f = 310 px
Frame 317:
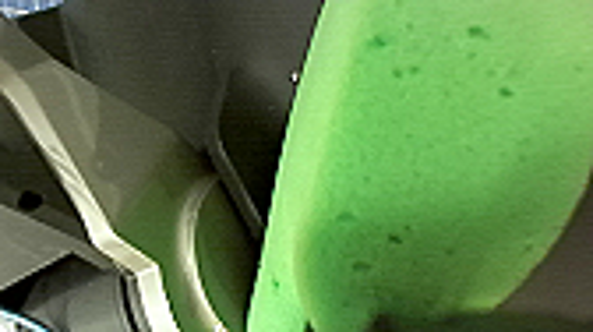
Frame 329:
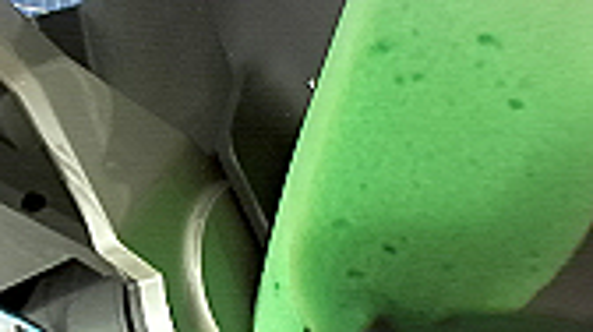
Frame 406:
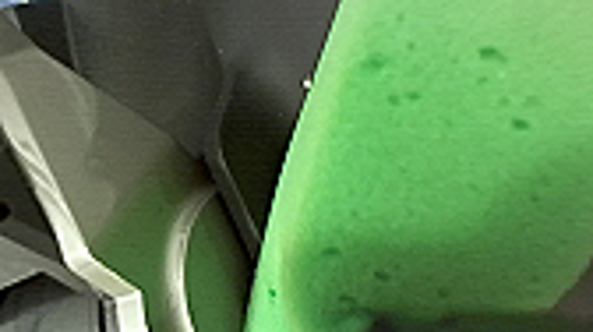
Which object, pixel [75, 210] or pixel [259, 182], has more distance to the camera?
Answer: Pixel [259, 182]
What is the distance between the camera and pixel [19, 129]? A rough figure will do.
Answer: Roughly 12 centimeters
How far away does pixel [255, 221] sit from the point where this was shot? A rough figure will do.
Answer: Roughly 15 centimeters
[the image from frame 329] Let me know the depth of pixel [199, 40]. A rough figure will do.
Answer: Roughly 25 centimeters
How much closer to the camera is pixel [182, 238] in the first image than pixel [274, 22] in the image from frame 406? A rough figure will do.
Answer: 3 centimeters
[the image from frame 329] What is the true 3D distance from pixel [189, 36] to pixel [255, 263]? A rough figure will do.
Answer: Roughly 20 centimeters
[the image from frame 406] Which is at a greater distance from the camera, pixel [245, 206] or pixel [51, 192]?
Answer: Pixel [245, 206]
